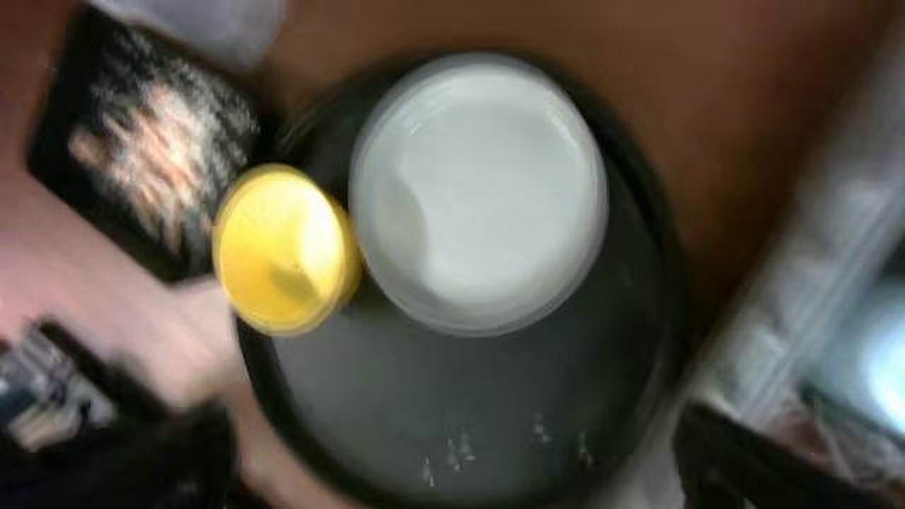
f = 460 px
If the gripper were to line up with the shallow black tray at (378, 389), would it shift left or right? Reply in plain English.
Aligning the TCP with the shallow black tray at (378, 389) requires a shift to the left.
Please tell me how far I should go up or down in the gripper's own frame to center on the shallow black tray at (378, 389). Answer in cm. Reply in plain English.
The gripper's vertical error to the shallow black tray at (378, 389), expressed in its own frame, is 18.9 cm down.
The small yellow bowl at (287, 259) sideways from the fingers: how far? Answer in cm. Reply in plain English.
For the fingers to line up with the small yellow bowl at (287, 259), the hand should shift 14.2 cm to the left.
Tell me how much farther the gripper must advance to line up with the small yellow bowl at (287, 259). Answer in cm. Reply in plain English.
Along where the gripper points, the separation between its tips and the small yellow bowl at (287, 259) is 29.0 cm.
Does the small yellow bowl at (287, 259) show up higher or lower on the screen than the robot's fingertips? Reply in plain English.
The small yellow bowl at (287, 259) is higher in the image.
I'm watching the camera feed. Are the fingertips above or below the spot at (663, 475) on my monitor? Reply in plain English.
The fingertips appear above the spot at (663, 475) in the picture.
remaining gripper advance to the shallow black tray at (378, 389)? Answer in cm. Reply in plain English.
In the pointing direction, the distance still to close between the jaws and the shallow black tray at (378, 389) is 22.6 cm.
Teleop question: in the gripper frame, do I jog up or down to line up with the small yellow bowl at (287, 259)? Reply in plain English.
In the gripper's frame, pointing straight at the small yellow bowl at (287, 259) requires the gripper to move down.
